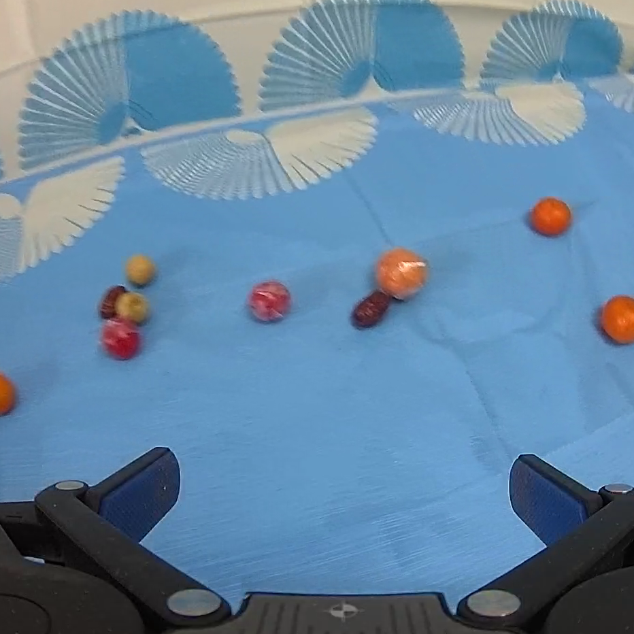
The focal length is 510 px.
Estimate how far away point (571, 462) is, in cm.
29.4
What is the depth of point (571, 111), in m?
0.582
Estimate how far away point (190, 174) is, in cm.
52.3
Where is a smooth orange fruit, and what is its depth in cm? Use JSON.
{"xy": [623, 318], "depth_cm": 34.2}
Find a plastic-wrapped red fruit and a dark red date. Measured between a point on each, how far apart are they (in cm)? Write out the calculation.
Plastic-wrapped red fruit: at (268, 302), depth ≈ 37.5 cm
Dark red date: at (370, 311), depth ≈ 37.5 cm
Difference across the image ≈ 7.6 cm
Depth difference = 37.5 − 37.5 = 0.0 cm
Total distance = √(difference across the image² + depth difference²) = √(7.6² + 0.0²) = 7.6 cm
